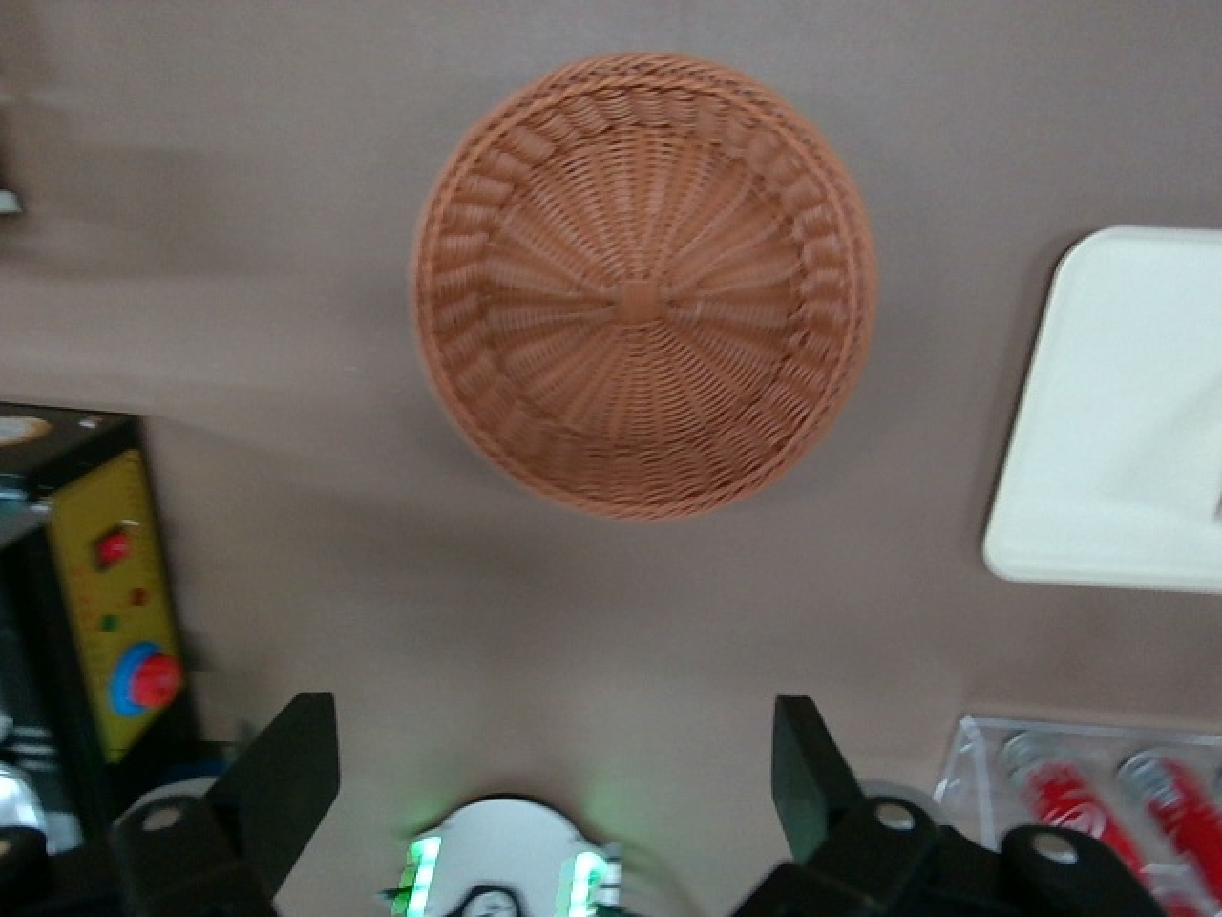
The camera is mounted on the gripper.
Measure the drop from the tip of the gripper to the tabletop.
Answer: The tips are 0.396 metres up.
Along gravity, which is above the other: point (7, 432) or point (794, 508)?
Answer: Point (7, 432) is higher.
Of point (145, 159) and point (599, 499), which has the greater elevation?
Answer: Point (599, 499) is higher.
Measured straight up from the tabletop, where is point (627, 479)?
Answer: Its height is 0.033 metres.
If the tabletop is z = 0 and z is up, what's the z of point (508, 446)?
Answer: Its height is 0.046 metres.
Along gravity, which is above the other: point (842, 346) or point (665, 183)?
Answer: It's point (842, 346).
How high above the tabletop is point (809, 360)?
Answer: It's 0.030 metres up.
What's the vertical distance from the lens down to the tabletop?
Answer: The camera is at 0.525 metres.
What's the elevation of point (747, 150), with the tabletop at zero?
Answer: Its height is 0.022 metres.
